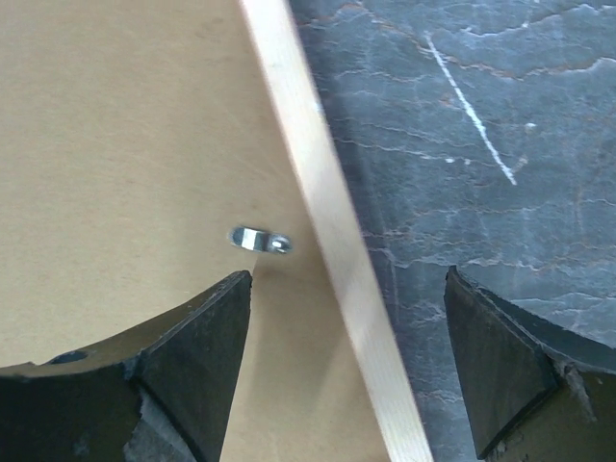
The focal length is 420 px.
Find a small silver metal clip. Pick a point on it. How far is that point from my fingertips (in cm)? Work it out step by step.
Where the fingertips would meet: pixel (346, 279), depth ~ 15.0 cm
Small silver metal clip: pixel (252, 240), depth ~ 15.8 cm
Ahead = object depth - fingertip depth = 15.8 - 15.0 = 0.8 cm
Right of the fingertips ~ -3.6 cm
Down from the fingertips ~ -1.4 cm
Straight-line distance = sqrt(ahead**2 + right**2 + down**2) = sqrt(0.8**2 + (-3.6)**2 + (-1.4)**2) = 3.9 cm
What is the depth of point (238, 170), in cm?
15.5
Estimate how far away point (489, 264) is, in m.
0.169
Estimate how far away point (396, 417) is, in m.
0.158
